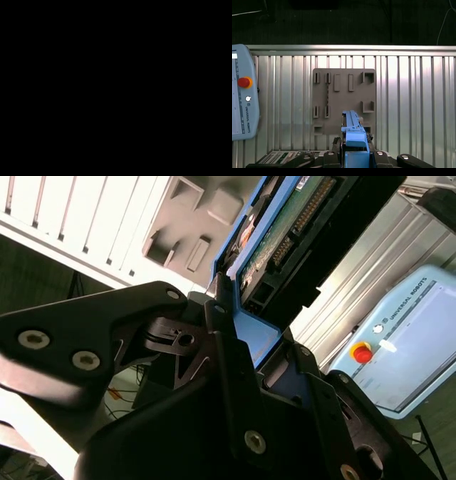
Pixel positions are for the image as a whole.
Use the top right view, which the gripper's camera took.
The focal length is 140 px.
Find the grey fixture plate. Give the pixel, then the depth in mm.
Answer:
(344, 98), 454 mm

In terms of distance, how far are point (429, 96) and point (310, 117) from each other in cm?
40.8

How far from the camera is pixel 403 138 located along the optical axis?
1.522ft

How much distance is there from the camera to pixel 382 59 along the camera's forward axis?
0.469 metres

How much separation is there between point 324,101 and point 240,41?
1.311 m

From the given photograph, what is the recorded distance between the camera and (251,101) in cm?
41.7

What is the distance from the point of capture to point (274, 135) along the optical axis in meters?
0.455

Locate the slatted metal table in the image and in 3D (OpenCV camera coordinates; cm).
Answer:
(414,105), at (23.8, 6.6, 46.7)

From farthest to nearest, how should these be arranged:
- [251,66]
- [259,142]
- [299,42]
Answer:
[299,42], [259,142], [251,66]

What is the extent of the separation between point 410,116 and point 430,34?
1189 mm

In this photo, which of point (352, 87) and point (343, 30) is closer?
point (352, 87)

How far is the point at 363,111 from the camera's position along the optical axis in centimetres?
41.7

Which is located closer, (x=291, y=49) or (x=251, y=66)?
(x=251, y=66)

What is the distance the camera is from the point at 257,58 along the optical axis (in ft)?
1.525

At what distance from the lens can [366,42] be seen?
1286mm

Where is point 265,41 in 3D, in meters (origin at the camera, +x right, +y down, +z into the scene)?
(-0.734, -0.413, 1.286)

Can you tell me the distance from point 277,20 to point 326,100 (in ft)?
3.941

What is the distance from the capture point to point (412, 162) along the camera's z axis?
0.098 metres

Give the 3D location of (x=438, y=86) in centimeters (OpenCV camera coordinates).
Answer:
(32.3, 0.5, 47.0)
